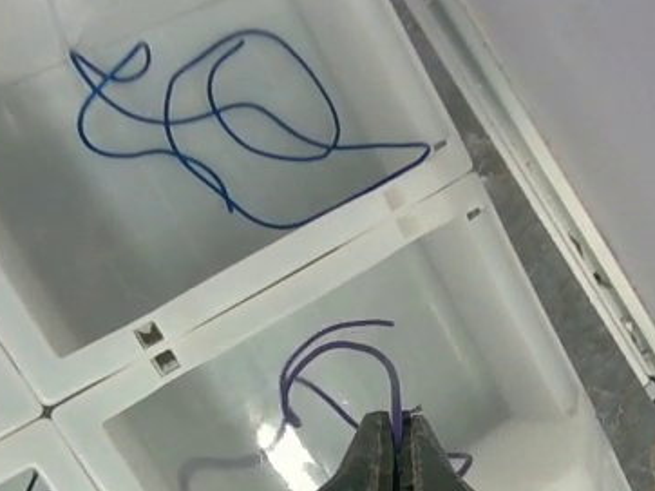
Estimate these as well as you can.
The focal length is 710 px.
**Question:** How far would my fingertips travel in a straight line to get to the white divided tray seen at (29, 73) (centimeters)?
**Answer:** roughly 21.1 centimeters

